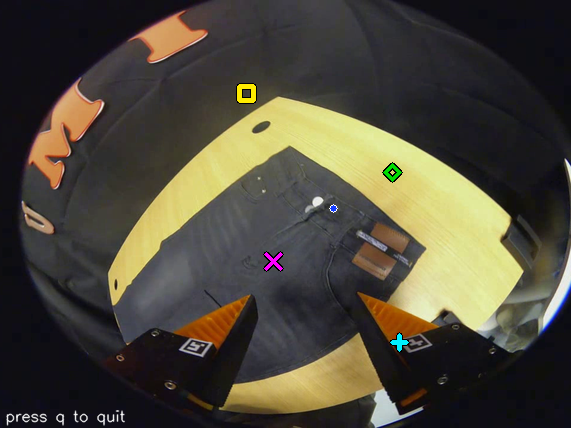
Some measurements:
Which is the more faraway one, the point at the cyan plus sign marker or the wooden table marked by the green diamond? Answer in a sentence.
When the point at the cyan plus sign marker and the wooden table marked by the green diamond are compared by camera distance, the farther is the wooden table marked by the green diamond.
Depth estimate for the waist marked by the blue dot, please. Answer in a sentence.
In camera coordinates, the waist marked by the blue dot has a depth of 244 millimeters.
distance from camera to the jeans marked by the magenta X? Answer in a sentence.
The picture puts the jeans marked by the magenta X at a depth of 251 millimeters.
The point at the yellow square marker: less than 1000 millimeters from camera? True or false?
True
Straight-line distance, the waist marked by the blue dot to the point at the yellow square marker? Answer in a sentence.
The point at the yellow square marker lies at a distance from the waist marked by the blue dot of about 472 millimeters.
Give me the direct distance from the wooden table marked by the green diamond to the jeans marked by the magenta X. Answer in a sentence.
The straight-line distance between the wooden table marked by the green diamond and the jeans marked by the magenta X is 237 millimeters.
